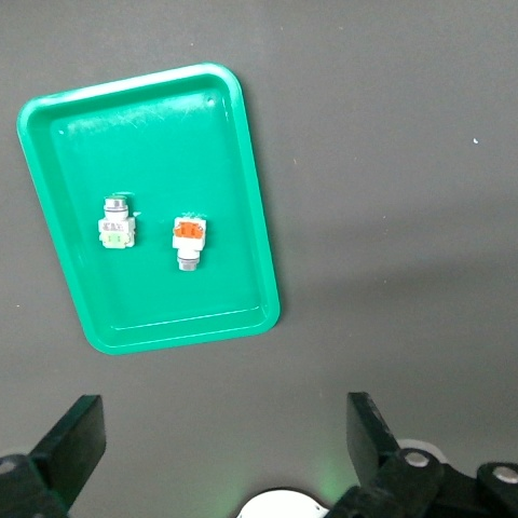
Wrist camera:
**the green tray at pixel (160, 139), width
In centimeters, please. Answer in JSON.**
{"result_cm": 26.1}

